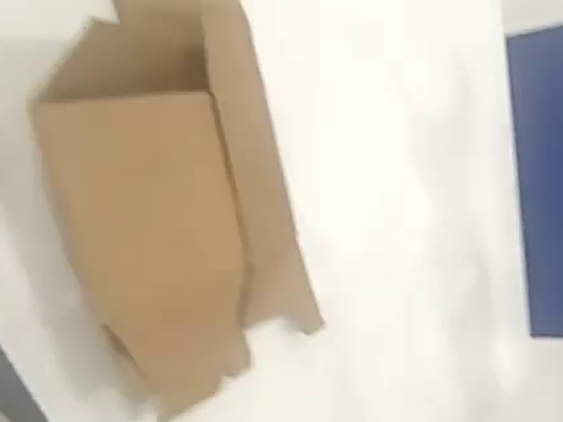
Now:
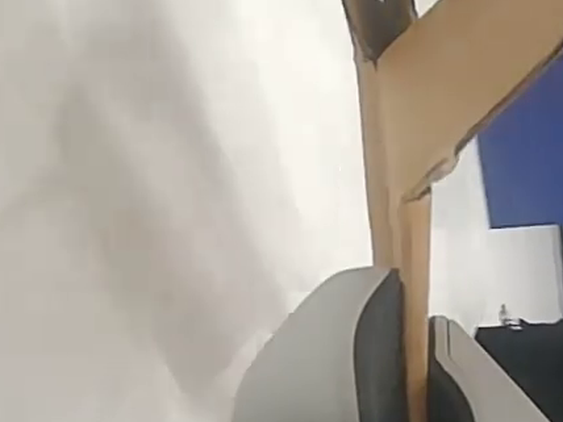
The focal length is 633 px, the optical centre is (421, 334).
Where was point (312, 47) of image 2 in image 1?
[370, 141]
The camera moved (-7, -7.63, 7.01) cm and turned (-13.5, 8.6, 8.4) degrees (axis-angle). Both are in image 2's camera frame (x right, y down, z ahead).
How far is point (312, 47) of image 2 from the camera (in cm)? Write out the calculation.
In image 1: (370, 141)
Lens distortion: small
Without the rotation = (370, 141) rotated by (13.5, -8.6, -8.4) degrees = (217, -28)
Disparity in x = 217 - 312 = -95 px
Pixels from centre = 217 - 421 = -204 px
Depth = (focal length × move right - pixels from centre × move ahead) / disparity = (633 × (-7) - (-204) × 7.01) / (-95) = (-4431 - (-1430.04)) / (-95) = -3000.96 / (-95) = 31.6 cm
